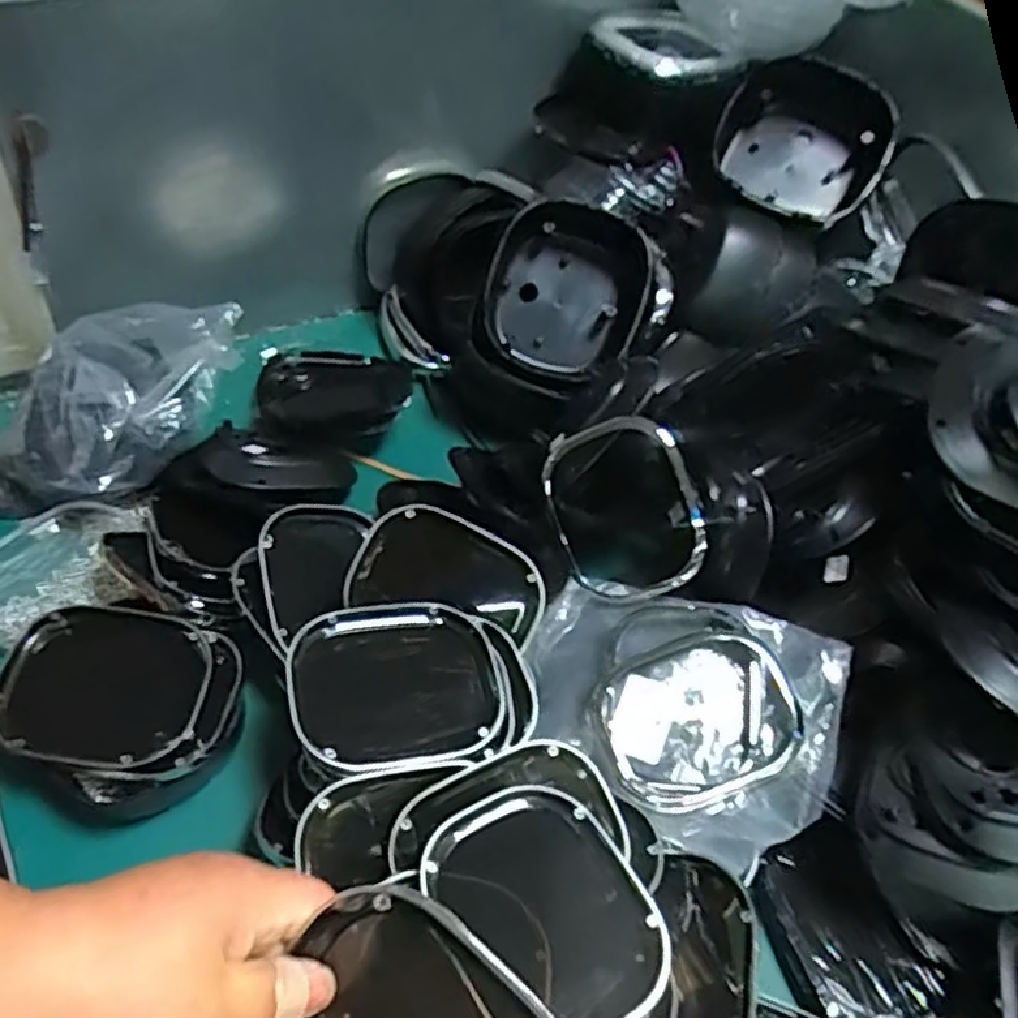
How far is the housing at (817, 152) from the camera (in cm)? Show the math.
Edges: (726, 104), (882, 176)
Physical span ~ 16.0 cm
Apparent span = sqrt((882 - 726)**2 + (176 - 104)**2) = 172 px
Focal length ~ 810 px
Depth = focal length * physical span / apparent span = 810 * 16.0 / 172 = 75.3 cm
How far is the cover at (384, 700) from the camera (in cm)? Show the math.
Edges: (285, 689), (508, 689)
Physical span ~ 15.1 cm
Apparent span = 508 - 285 = 223 px
Depth = focal length * physical span / apparent span = 810 * 15.1 / 223 = 54.8 cm
